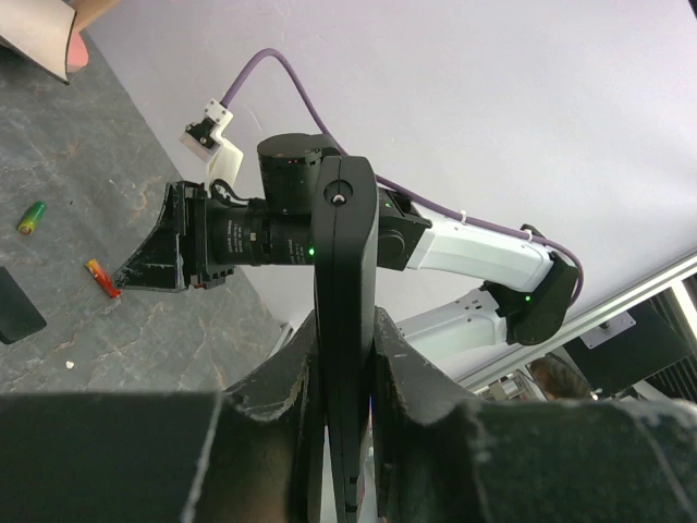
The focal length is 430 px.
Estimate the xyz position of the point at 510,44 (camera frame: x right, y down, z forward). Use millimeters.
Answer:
(276, -389, 754)

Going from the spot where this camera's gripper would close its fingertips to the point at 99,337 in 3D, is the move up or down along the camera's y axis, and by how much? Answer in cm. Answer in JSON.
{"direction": "down", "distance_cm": 4.8}

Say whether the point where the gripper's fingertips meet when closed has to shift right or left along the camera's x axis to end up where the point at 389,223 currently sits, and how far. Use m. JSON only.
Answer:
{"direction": "right", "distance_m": 0.033}

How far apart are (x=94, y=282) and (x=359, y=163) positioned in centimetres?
41.6

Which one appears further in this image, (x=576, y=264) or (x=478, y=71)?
(x=478, y=71)

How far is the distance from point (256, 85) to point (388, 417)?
80.6 centimetres

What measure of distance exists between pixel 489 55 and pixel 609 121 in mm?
251

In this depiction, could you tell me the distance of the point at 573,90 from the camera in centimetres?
76.3

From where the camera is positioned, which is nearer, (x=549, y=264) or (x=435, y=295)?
(x=549, y=264)

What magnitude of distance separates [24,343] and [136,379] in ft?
0.345

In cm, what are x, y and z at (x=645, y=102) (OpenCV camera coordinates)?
(52.3, -28.8, 76.1)

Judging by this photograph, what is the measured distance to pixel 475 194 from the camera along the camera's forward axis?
81.2 centimetres

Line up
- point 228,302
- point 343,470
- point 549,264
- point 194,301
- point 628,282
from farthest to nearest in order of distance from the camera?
1. point 628,282
2. point 228,302
3. point 194,301
4. point 549,264
5. point 343,470

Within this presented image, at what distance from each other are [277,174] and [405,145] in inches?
19.73

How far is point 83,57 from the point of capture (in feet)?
1.945

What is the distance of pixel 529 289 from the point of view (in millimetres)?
501

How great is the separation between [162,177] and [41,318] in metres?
0.414

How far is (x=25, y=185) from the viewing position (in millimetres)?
400

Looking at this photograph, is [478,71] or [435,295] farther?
[435,295]

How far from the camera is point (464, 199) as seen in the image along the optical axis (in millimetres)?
815

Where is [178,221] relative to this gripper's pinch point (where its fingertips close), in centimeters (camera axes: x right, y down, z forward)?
(-15.6, -5.6, 23.0)

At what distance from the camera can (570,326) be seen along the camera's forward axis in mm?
844

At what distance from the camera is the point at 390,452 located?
0.075m

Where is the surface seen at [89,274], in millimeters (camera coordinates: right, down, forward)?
(-260, 11, 414)

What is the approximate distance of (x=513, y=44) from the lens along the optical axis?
0.754 m

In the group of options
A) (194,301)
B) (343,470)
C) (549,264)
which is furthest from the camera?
(194,301)

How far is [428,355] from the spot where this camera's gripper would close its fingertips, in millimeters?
404
